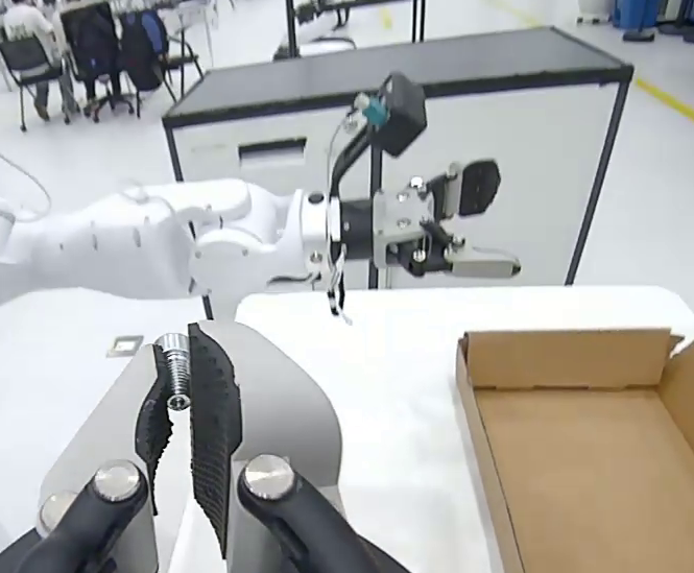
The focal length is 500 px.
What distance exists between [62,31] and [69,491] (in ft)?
16.152

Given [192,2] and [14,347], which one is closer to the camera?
[14,347]

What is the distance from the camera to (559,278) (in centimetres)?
104.8

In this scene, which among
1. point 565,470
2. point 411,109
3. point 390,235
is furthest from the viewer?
point 565,470

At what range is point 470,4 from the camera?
5.019 m

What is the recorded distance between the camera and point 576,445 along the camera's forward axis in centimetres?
54.0

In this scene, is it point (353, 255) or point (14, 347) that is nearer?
point (353, 255)

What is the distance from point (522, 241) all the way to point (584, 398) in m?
0.467

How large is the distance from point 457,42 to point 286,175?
0.436 m

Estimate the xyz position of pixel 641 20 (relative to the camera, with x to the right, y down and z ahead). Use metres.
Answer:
(2.231, -2.038, 4.581)

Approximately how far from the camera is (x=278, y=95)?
87.5 cm

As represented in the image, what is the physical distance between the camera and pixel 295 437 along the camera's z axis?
96 mm

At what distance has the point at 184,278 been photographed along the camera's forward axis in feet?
1.531

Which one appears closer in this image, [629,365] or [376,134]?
[376,134]

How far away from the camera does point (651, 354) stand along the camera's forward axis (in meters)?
0.602

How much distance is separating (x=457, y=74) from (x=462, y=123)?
0.073 metres

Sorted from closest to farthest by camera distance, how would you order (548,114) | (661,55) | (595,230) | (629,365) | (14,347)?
(629,365), (548,114), (14,347), (595,230), (661,55)

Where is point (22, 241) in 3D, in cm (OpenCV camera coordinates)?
(-31.8, -4.8, 44.3)

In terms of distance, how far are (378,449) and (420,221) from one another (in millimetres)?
238

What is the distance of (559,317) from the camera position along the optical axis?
28.51 inches

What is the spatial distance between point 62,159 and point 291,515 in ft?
14.068

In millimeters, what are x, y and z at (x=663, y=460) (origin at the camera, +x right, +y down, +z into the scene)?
(299, 167, 525)

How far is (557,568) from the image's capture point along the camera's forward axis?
0.428 m
